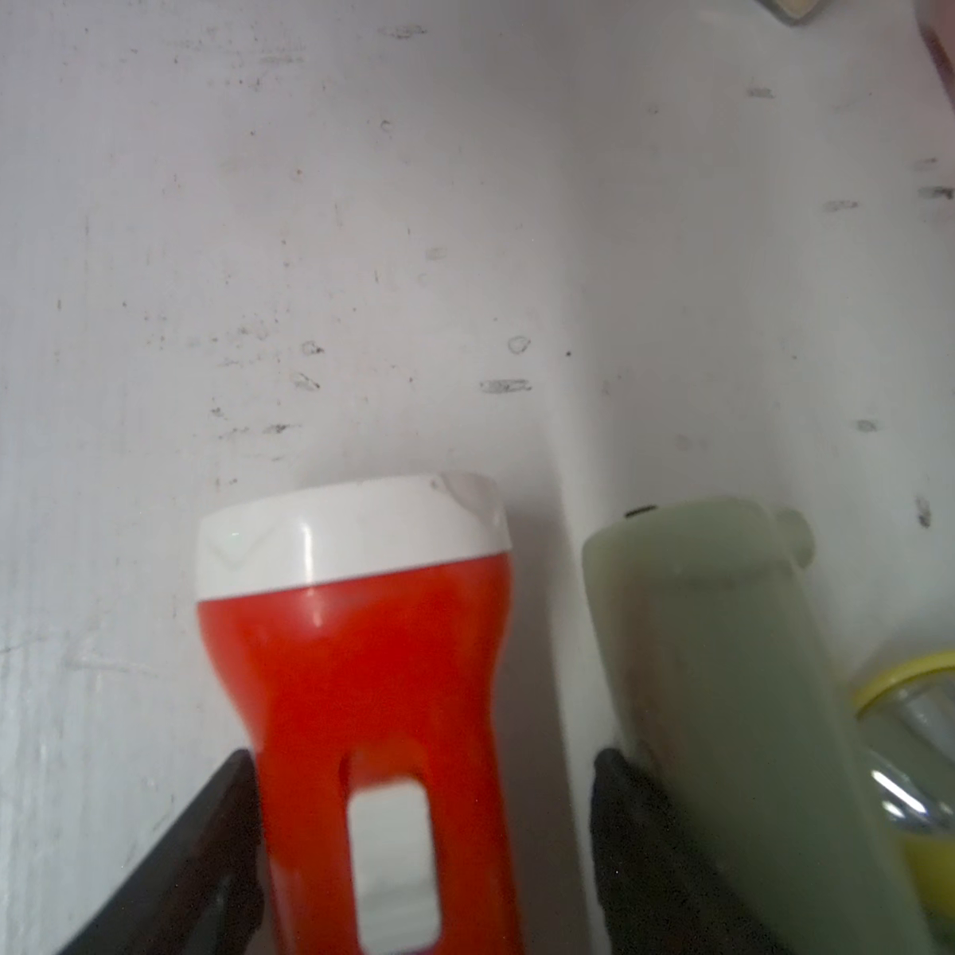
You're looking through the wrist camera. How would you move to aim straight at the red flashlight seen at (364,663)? 0.3 inches left, then 1.6 inches up
